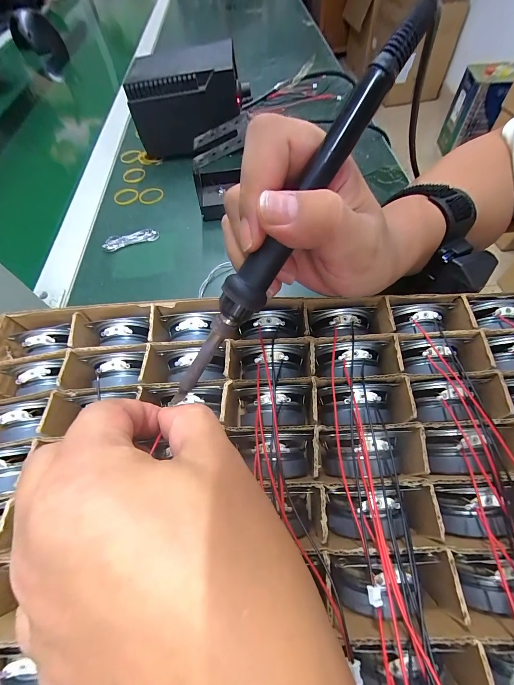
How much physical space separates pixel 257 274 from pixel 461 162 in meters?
0.255

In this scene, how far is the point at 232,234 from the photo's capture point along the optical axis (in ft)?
0.519

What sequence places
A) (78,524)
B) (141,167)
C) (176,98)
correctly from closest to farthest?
(78,524) → (176,98) → (141,167)

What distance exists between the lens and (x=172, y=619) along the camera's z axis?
0.072m

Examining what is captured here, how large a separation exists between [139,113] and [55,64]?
2.120 ft

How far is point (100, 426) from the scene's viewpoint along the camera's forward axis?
106mm

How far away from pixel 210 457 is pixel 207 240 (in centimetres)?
28.7

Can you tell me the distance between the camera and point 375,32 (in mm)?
1742

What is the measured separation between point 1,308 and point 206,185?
26.9 centimetres

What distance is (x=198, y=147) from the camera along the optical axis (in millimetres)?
324

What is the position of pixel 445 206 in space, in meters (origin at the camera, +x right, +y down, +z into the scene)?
(0.144, -0.103, 0.218)

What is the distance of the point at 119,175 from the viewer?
1.349 feet

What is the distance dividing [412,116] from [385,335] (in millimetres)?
2597

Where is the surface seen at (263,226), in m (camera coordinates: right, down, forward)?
(0.003, -0.048, 0.120)

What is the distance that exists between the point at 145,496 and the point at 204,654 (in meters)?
0.040

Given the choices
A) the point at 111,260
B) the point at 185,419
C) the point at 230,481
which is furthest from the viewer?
the point at 111,260

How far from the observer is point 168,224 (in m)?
0.350

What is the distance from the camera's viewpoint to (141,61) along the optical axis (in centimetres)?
40.3

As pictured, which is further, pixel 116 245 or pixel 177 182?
pixel 177 182

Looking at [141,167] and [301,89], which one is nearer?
[141,167]

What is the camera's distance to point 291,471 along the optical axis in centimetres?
16.0

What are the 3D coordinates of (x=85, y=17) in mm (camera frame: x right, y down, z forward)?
(-652, -1239, 1155)

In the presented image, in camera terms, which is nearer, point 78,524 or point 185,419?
point 78,524
